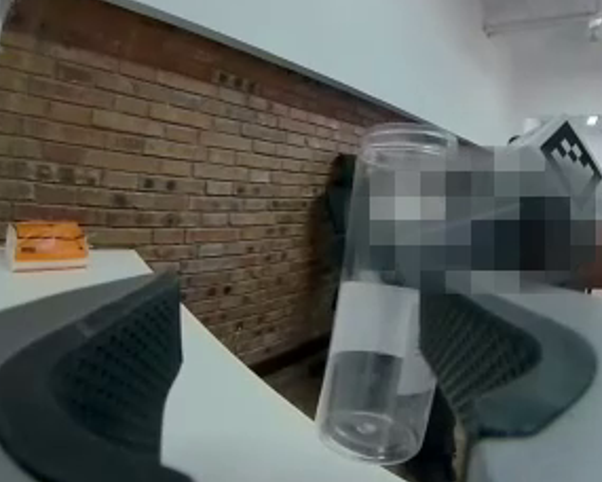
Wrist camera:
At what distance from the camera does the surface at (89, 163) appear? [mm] 815mm
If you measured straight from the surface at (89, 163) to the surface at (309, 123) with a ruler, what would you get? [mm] 927mm
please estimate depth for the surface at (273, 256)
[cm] 144.9cm
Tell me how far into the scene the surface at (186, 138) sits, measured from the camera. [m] 0.999m
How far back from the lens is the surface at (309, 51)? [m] 1.091m
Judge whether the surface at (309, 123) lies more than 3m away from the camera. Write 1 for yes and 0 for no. 0
